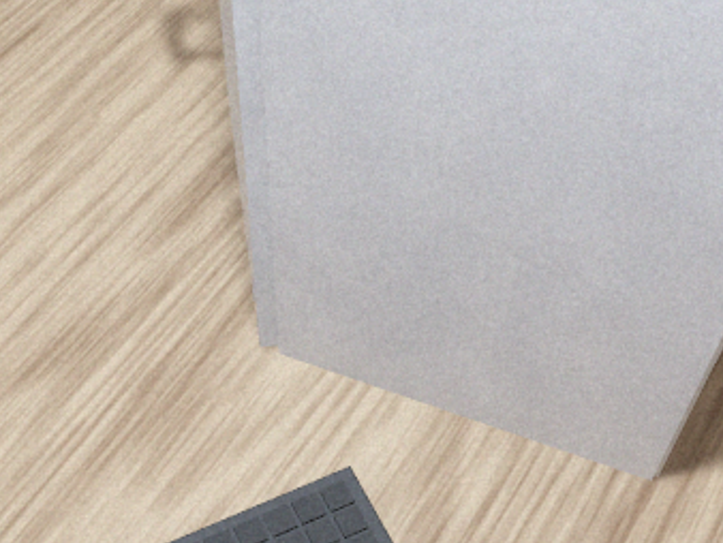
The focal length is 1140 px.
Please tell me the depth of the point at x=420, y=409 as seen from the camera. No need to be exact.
743 mm

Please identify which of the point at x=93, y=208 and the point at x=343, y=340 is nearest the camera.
the point at x=343, y=340

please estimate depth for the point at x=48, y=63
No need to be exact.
943 mm

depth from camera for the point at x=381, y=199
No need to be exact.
616 mm

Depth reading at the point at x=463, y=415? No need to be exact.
740 mm

